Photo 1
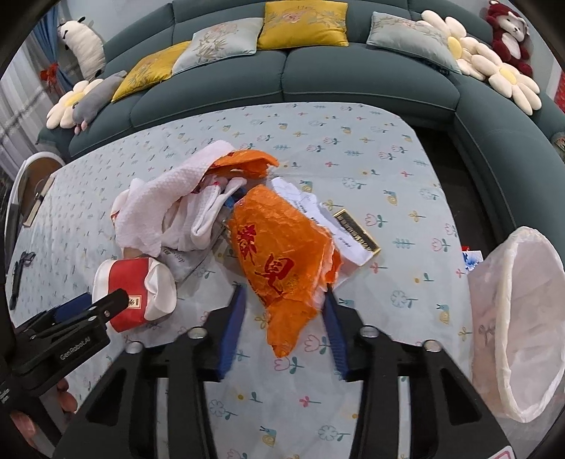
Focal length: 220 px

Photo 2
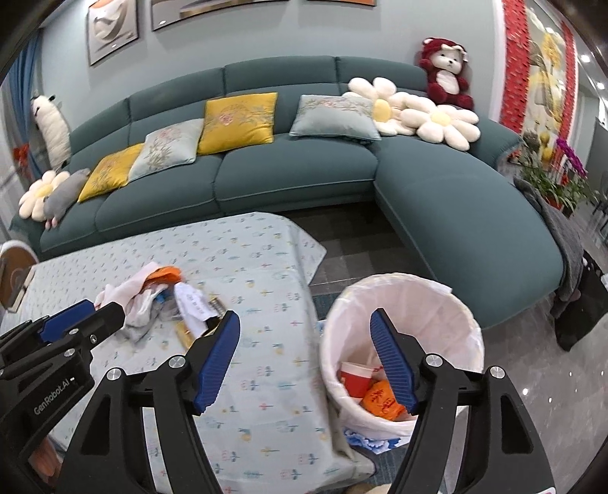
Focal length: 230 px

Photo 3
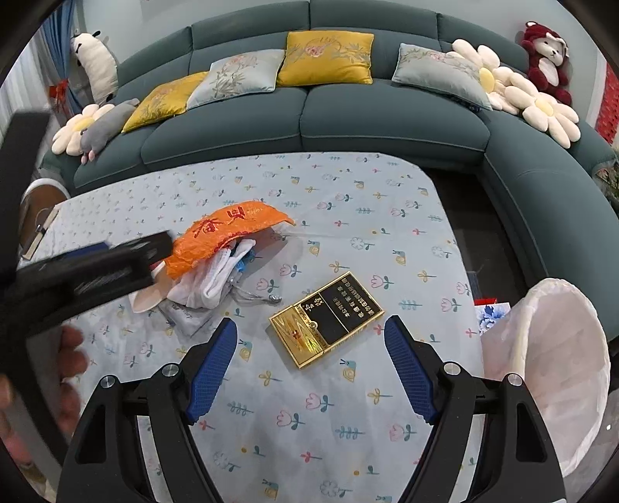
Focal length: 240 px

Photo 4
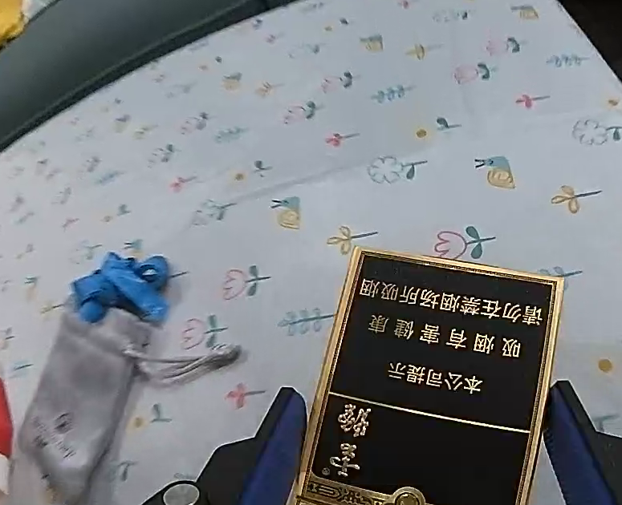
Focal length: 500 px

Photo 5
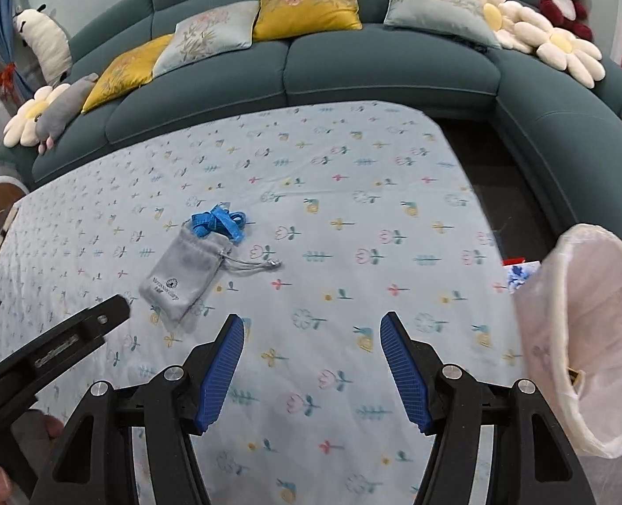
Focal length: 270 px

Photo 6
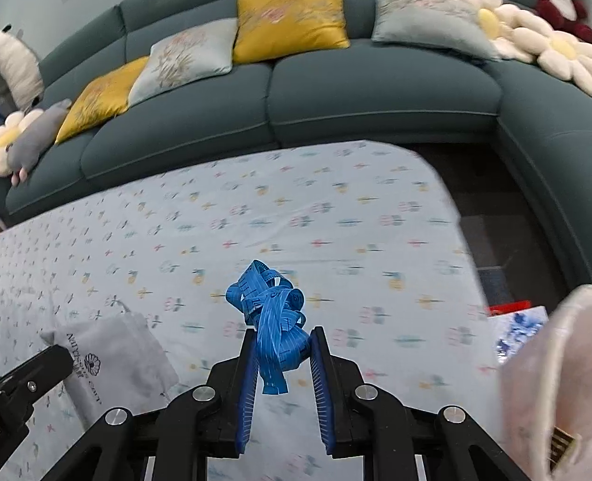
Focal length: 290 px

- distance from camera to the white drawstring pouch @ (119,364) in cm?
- 14.0 centimeters
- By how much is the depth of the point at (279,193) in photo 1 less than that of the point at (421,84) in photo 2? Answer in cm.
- 101.2 centimeters
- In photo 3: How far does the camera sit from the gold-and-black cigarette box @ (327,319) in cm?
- 21.0 centimeters
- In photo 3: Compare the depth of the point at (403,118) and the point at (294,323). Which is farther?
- The point at (403,118)
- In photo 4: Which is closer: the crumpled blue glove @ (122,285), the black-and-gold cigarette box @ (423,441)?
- The black-and-gold cigarette box
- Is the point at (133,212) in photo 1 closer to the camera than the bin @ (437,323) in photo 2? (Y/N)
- Y
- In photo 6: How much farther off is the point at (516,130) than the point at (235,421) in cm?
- 50.0 centimeters
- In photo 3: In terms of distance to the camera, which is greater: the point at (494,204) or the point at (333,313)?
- The point at (494,204)
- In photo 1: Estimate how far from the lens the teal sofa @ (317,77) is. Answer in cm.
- 58.6 centimeters
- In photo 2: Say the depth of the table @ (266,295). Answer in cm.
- 38.5 centimeters
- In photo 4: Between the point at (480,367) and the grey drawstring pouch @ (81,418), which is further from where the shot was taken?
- The grey drawstring pouch @ (81,418)
